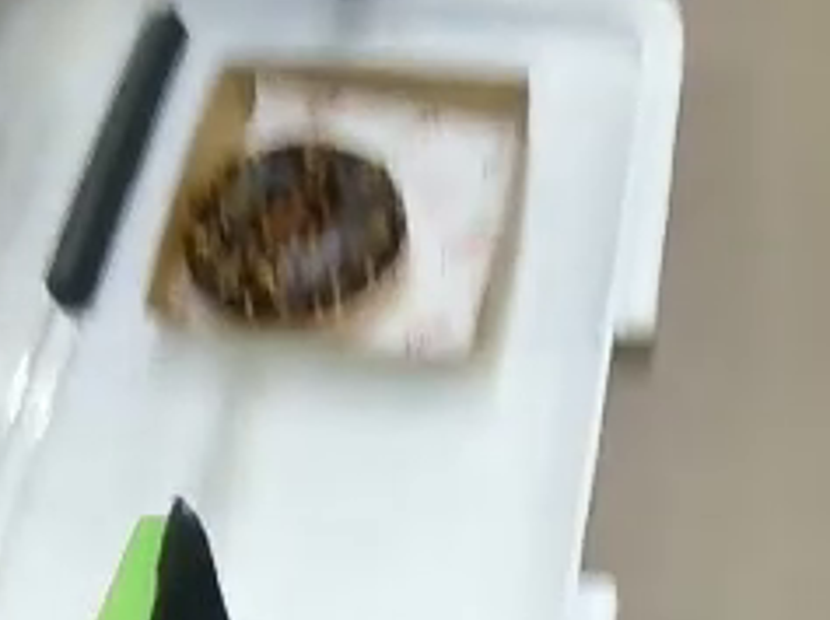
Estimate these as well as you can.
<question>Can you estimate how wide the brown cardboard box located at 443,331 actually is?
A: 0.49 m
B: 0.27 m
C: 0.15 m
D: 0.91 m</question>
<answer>C: 0.15 m</answer>
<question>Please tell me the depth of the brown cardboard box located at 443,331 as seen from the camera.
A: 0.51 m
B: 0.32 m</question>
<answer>A: 0.51 m</answer>
